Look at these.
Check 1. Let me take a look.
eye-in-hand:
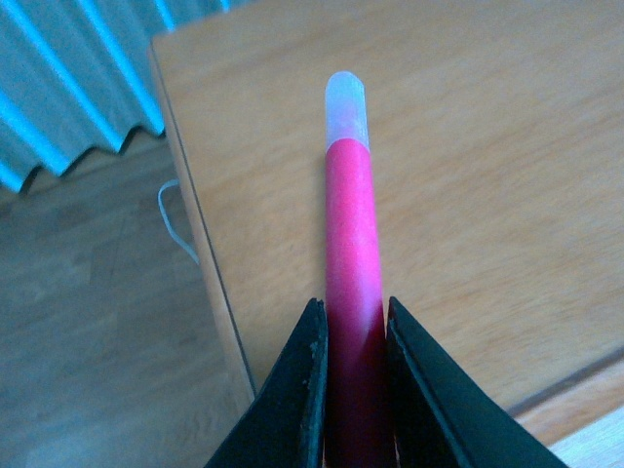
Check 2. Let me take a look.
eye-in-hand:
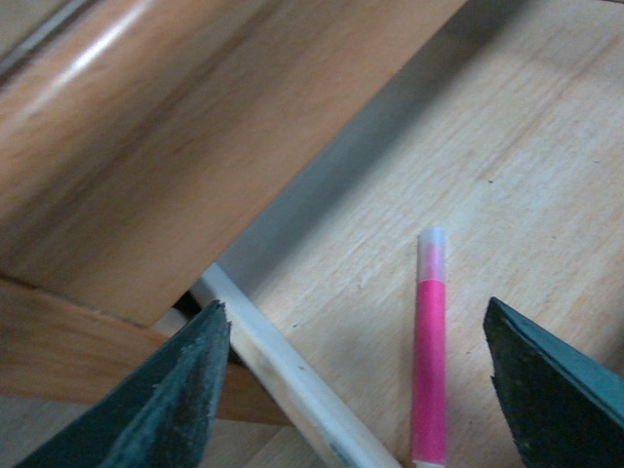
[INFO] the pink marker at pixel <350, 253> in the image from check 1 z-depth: 104 mm.
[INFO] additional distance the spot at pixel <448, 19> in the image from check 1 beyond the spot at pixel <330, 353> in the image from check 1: 191 mm.
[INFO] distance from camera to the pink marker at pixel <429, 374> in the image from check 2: 204 mm.
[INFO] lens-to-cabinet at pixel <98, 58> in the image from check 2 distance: 83 mm.
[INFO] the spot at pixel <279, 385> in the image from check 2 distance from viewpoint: 172 mm.
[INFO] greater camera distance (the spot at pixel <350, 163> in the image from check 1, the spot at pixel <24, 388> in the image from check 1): The spot at pixel <24, 388> in the image from check 1.
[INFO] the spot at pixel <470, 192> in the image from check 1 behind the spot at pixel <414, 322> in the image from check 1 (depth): 77 mm.
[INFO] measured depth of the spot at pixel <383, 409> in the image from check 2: 211 mm.
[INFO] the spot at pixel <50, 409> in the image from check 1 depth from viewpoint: 717 mm.
